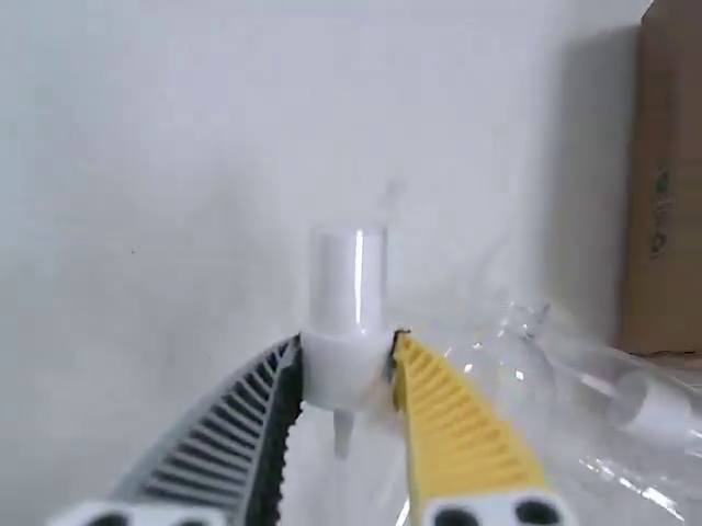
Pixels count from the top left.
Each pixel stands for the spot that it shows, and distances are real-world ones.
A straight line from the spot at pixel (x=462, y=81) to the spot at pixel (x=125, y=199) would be 0.152 m long.
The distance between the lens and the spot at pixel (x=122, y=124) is 0.211 m.
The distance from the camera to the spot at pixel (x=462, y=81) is 0.218 m.
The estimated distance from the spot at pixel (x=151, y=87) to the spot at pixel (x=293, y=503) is 0.180 m.
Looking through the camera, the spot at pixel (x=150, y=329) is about 0.193 m away.
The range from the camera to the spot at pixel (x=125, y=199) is 0.203 m.
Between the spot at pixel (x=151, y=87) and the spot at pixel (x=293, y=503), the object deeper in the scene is the spot at pixel (x=151, y=87).
